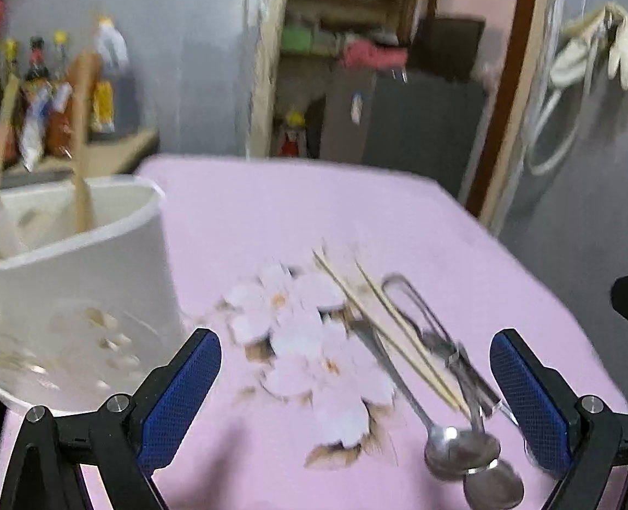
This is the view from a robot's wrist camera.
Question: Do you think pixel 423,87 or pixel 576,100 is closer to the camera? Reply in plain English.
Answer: Pixel 576,100 is nearer.

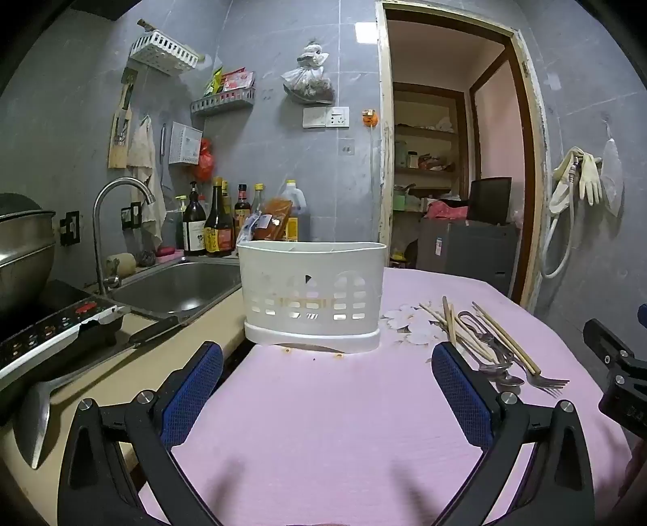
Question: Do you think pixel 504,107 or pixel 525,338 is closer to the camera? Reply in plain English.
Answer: Pixel 525,338 is nearer.

